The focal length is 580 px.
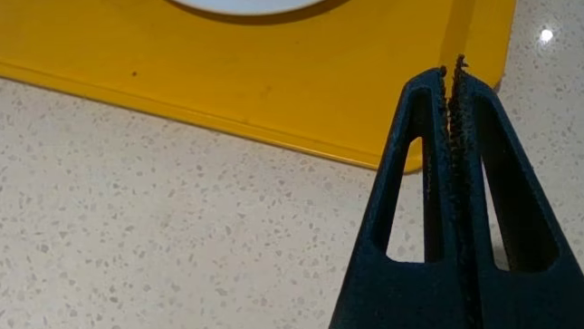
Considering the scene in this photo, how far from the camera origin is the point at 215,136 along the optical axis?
354 millimetres

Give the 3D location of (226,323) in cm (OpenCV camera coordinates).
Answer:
(-3.3, 8.1, 31.9)

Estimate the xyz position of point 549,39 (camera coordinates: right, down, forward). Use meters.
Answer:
(0.164, -0.080, 0.351)

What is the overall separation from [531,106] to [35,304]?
295mm

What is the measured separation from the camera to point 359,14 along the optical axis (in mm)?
375

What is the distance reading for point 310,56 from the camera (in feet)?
1.205

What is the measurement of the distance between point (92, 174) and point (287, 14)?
0.151 meters

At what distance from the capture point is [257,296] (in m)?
0.321

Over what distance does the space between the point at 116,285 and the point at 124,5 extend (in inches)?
6.97

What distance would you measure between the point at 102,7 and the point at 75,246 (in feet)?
0.506

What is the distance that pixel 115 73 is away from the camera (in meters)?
0.375

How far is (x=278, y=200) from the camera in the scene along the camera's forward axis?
1.107 ft

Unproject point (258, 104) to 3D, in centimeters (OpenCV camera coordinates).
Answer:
(-2.0, -3.7, 35.8)

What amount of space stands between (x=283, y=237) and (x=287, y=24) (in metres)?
0.139

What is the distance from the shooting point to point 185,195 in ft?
1.130

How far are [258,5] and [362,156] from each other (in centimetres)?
11.3

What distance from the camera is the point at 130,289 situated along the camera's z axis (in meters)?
0.330

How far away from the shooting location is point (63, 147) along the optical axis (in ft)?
1.186
